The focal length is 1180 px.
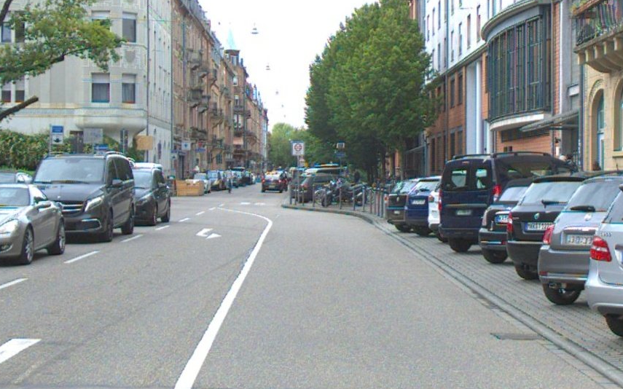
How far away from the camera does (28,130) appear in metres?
73.7

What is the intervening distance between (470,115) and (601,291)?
5668 centimetres

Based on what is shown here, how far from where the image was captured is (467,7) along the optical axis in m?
65.4

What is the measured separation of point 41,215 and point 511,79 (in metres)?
29.6

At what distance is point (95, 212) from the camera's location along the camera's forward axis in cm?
2511

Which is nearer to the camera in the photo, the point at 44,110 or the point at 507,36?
the point at 507,36

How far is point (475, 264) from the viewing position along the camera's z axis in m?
19.9

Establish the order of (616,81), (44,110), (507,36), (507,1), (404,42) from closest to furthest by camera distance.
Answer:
(616,81), (507,36), (507,1), (404,42), (44,110)

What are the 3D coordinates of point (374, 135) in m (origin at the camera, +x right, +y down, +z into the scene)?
(4.11, -3.71, 76.91)

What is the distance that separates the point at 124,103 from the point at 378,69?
16.9 metres

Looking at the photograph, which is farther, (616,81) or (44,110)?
(44,110)

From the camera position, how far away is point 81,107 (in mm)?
72973

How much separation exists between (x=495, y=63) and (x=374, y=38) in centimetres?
1866

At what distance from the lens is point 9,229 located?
743 inches

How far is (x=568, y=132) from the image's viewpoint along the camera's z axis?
41.5 metres

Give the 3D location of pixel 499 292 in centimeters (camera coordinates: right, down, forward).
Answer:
(254, 125, 1578)

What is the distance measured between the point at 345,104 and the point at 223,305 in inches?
2450

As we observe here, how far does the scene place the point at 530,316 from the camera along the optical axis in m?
13.3

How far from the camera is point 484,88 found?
5927cm

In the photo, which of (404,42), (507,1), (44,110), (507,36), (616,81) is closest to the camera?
(616,81)

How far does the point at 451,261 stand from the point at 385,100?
47.6 meters

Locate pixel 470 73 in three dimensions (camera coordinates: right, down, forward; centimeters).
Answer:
(908, -660, 6675)
